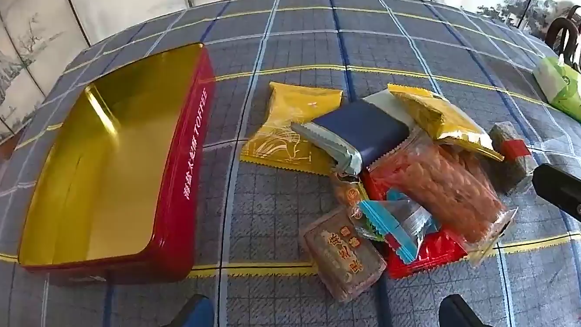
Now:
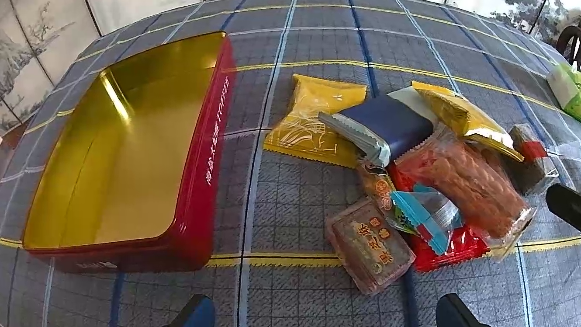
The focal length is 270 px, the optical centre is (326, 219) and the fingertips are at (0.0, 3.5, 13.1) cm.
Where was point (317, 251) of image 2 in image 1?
[292, 260]
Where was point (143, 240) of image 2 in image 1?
[126, 256]
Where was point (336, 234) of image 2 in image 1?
[308, 244]
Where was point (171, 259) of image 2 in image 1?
[154, 272]
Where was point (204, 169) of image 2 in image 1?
[182, 183]
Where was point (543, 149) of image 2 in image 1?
[525, 147]
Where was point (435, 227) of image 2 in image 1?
[403, 236]
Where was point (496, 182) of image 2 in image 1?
[472, 185]
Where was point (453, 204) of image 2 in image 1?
[426, 211]
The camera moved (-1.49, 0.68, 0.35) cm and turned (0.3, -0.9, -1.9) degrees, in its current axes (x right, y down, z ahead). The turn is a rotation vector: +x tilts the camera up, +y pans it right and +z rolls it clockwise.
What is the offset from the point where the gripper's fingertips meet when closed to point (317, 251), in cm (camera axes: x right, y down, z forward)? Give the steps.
In image 1: (292, 260)
Lens distortion: small
With the camera's turn undone = (292, 260) rotated by (-0.3, 0.9, 1.9) degrees = (295, 260)
Shift in x = 295 − 317 = -22 px
Pixels from centre = 295 − 326 = -31 px
Depth = (focal length × move right − pixels from centre × move ahead) ÷ shift = (270 × (-1.49) − (-31) × 0.35) ÷ (-22) = (-402.3 − (-10.85)) ÷ (-22) = -391.45 ÷ (-22) = 17.8 cm
Right of the camera = (x − centre x) × depth ÷ focal length = (317 − 326) × 17.8 ÷ 270 = -0.6 cm
Down from the camera = (y − centre y) × depth ÷ focal length = (251 − 219) × 17.8 ÷ 270 = 2.1 cm
From the fingertips = (right, down, depth) − fingertips = (-0.6, 2.1, 17.8) − (0.0, 3.5, 13.1) = (-0.6, -1.4, 4.7) cm
Would closing now pinch that exact spot? no
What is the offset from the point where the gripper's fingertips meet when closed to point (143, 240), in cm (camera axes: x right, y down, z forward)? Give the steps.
In image 1: (126, 256)
Lens distortion: too large to triangulate
Depth ≈ 11.8 cm
Right of the camera ≈ -9.7 cm
Down from the camera ≈ 1.1 cm
From the fingertips = (right, down, depth) − fingertips = (-9.7, 1.1, 11.8) − (0.0, 3.5, 13.1) = (-9.7, -2.4, -1.3) cm
Would closing now pinch that exact spot? no
